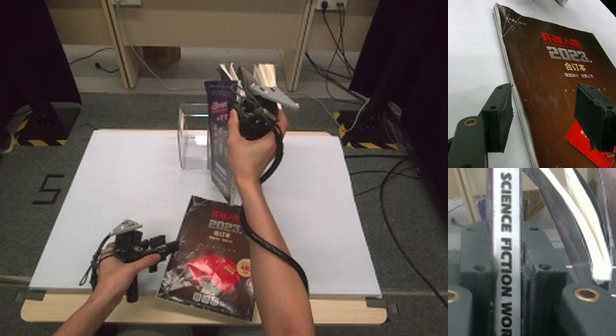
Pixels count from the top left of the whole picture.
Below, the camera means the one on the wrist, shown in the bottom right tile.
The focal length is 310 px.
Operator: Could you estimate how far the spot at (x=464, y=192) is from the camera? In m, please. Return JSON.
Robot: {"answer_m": 1.663}
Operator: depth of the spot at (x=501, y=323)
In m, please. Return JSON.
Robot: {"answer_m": 0.087}
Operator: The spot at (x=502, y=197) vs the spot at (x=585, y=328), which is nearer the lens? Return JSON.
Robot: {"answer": "spot at (x=585, y=328)"}
